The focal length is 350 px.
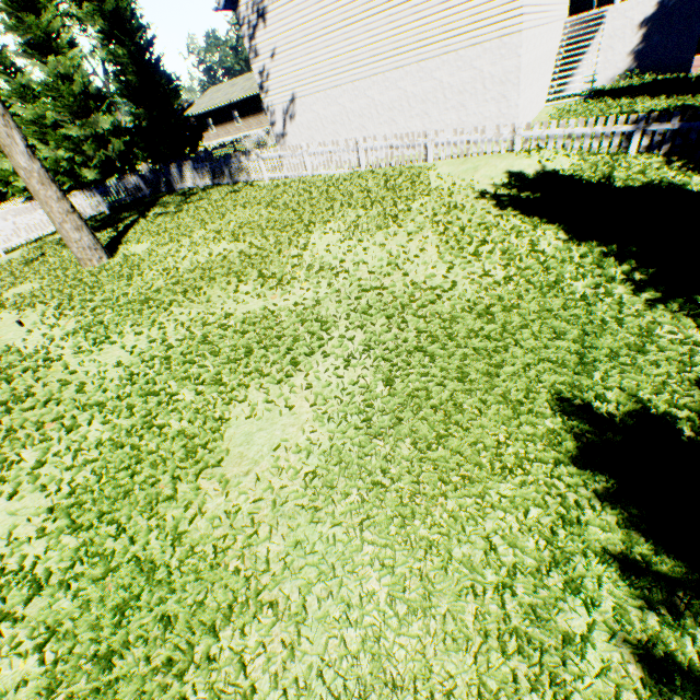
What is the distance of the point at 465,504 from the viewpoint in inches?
116

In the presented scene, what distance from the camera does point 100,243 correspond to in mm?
10477

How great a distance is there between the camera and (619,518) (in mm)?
2727

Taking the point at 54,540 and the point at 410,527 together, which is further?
the point at 54,540

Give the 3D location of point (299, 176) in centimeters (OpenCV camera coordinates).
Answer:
(-218, -744, 1502)

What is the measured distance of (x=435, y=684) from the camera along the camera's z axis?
7.23ft

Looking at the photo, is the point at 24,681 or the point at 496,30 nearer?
the point at 24,681

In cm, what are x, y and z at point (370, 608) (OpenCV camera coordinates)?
(15, 187, 254)

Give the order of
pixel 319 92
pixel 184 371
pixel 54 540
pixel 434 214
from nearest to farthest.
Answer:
pixel 54 540, pixel 184 371, pixel 434 214, pixel 319 92

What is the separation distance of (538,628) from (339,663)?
1.33 m

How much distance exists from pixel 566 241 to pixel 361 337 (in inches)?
161

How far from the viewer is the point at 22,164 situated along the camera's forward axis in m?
8.89

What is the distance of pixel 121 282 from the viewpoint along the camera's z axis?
27.8 feet

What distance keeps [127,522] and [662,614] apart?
168 inches

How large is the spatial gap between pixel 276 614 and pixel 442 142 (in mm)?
12276

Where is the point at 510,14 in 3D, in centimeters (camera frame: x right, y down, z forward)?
(448, -937, 978)

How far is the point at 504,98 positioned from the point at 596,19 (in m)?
10.2

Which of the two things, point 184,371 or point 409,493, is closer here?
point 409,493

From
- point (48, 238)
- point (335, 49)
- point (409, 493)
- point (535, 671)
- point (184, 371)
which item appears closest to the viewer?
point (535, 671)

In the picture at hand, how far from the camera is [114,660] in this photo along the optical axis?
2518 mm

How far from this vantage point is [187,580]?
9.24 feet

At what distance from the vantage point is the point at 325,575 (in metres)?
2.69

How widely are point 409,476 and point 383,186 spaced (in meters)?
9.13
